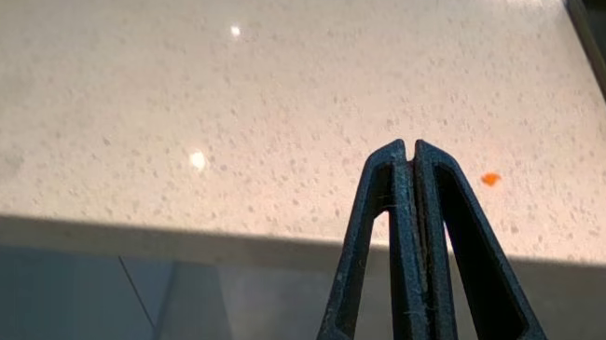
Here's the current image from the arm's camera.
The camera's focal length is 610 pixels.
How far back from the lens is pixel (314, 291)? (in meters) Depth: 1.186 m.
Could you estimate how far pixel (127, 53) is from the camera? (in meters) The camera is 0.438 m from pixel (127, 53).
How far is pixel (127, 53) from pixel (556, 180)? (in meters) About 0.303 m, straight-line.
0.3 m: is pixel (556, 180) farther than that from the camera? Yes.
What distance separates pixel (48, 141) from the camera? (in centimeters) Roughly 38.6 cm.
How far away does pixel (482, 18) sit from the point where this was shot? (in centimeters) The camera is 47.0 cm from pixel (482, 18).
